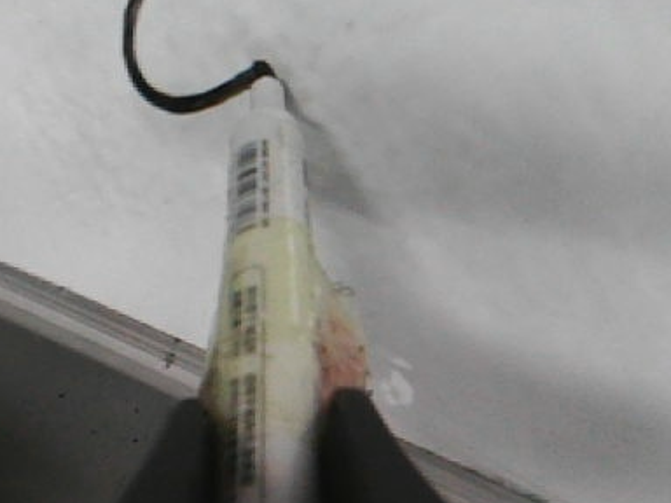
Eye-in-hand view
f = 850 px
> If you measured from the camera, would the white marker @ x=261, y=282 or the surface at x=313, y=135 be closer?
The white marker @ x=261, y=282
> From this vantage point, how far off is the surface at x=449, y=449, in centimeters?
~22.1 cm
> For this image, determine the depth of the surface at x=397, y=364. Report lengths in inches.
~8.4 in
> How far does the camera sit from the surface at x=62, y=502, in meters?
~1.099 m
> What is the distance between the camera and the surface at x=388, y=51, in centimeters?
~16.9 cm
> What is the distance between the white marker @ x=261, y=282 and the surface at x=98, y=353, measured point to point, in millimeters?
~147 mm
